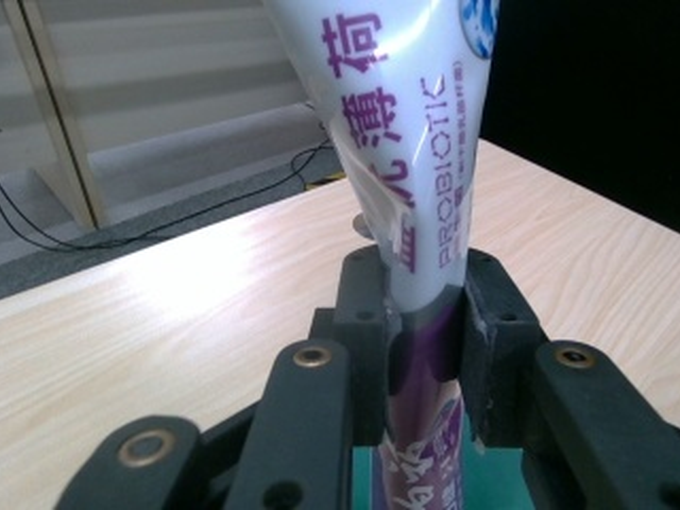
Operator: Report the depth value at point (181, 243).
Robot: Roughly 39.3 centimeters from the viewpoint.
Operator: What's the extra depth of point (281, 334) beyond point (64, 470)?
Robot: Point (281, 334) is 7.8 centimeters farther back.
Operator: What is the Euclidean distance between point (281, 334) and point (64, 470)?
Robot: About 13.8 centimeters.
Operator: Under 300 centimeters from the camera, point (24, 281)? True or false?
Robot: True.
